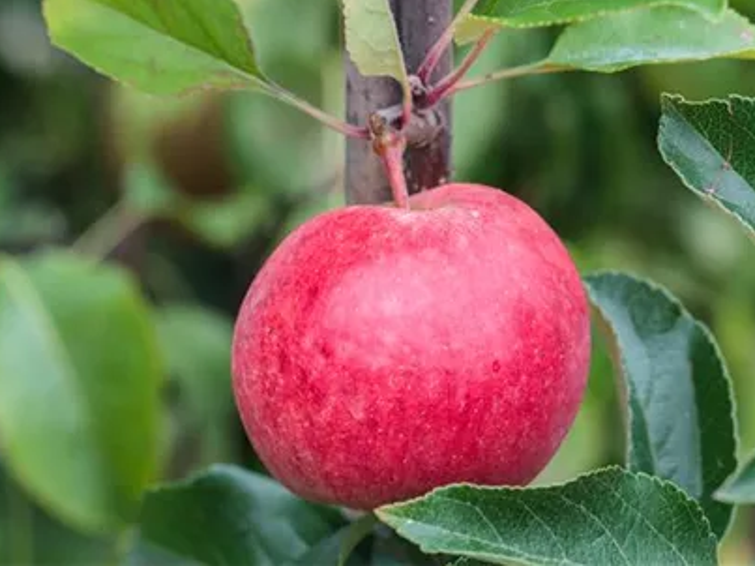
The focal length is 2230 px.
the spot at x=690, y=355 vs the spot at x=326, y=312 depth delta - 7.9 cm.
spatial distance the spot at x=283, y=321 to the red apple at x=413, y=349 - 2.8 cm.
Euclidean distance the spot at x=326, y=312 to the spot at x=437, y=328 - 2.2 cm.
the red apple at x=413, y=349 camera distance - 43.7 cm.
